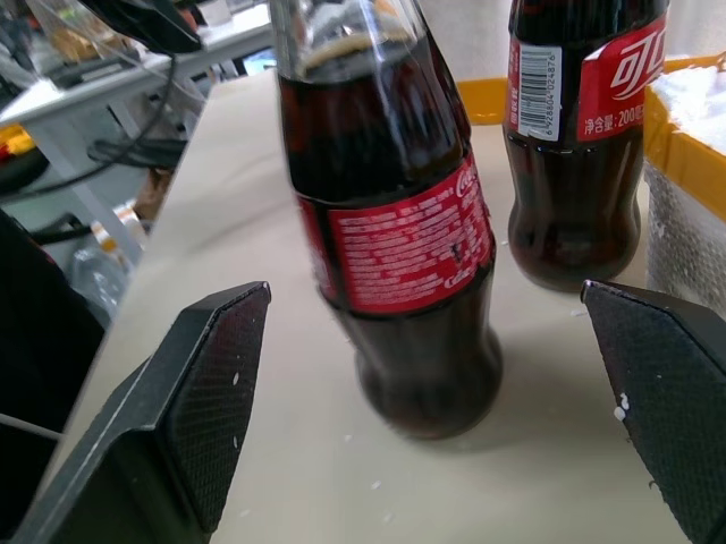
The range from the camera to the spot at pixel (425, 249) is 11.8 centimetres.
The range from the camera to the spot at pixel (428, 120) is 10.9 centimetres.
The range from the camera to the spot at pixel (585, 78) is 14.8 centimetres.
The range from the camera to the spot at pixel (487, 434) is 16.2 centimetres.
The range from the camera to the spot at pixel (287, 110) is 11.4 centimetres.
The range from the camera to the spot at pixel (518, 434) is 15.8 centimetres.
